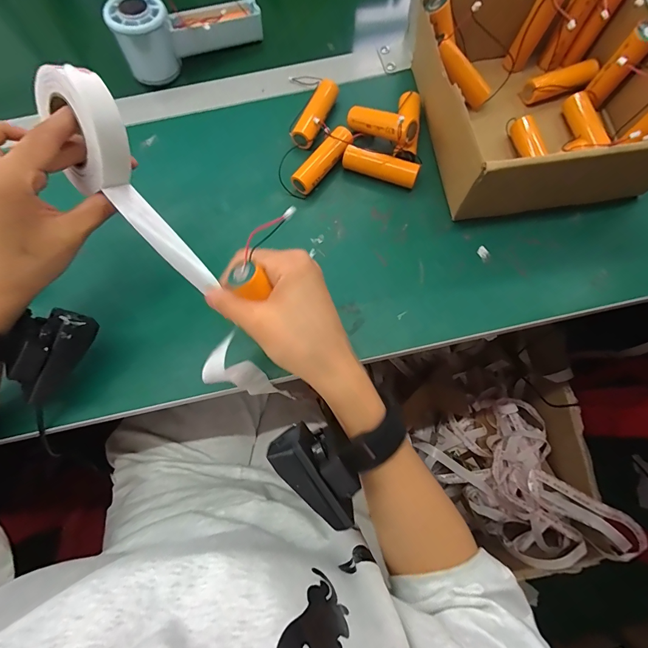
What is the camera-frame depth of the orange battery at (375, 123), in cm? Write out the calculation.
Edges: (347, 114), (401, 129)
True size across the view ≈ 5.4 cm
Size in the image = sqrt((401 - 347)^2 + (129 - 114)^2) = 56 px
Focal length ≈ 350 px
Depth = focal length * true size / size in the image = 350 * 5.4 / 56 = 33.8 cm
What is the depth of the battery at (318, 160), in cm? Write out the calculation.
Edges: (349, 130), (296, 189)
True size across the view ≈ 7.7 cm
Size in the image = sqrt((349 - 296)^2 + (189 - 130)^2) = 79 px
Depth = focal length * true size / size in the image = 350 * 7.7 / 79 = 34.1 cm
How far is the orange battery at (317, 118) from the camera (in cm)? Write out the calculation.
Edges: (334, 82), (296, 146)
True size across the view ≈ 7.4 cm
Size in the image = sqrt((334 - 296)^2 + (146 - 82)^2) = 74 px
Depth = focal length * true size / size in the image = 350 * 7.4 / 74 = 35.0 cm
